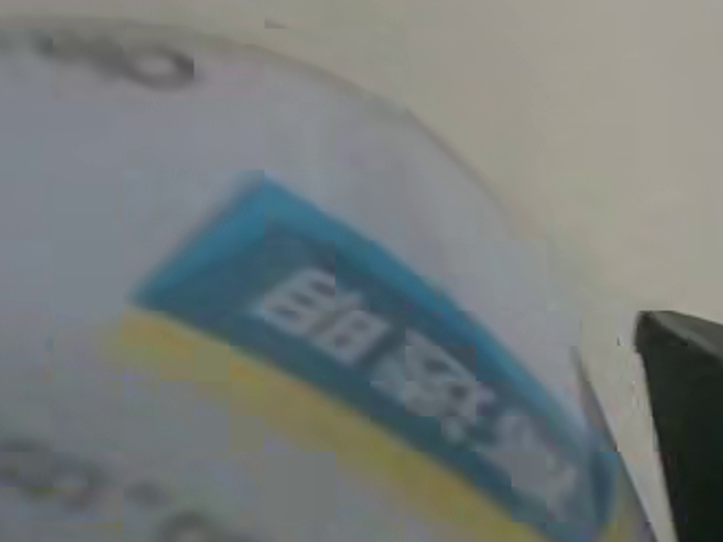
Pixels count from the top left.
Query: From the camera, how far is pixel 318,280? In m, please. A rough figure will do. Just the number.
Result: 0.07
Query: Q: distance between pixel 472,428 and pixel 358,241? In m, please. A rough figure will do. Just the number.
Result: 0.02
Query: i need the depth for pixel 503,358
In m, please. A rough figure will do. Just the number.
Result: 0.08
Query: So how far away from us is pixel 408,421 in this picture? In m, please. A rough figure will do. Just the number.
Result: 0.06
Query: dist pixel 721,371 to pixel 408,421? In m, please. A rough figure will do. Just the number.
Result: 0.03
Query: Please report the distance between the lens and pixel 358,241. In m, please. A rough figure will do. Just the number.
Result: 0.08
Query: How far away from the viewer does pixel 721,371 sit? In m, please. A rough figure will do. Just the number.
Result: 0.07
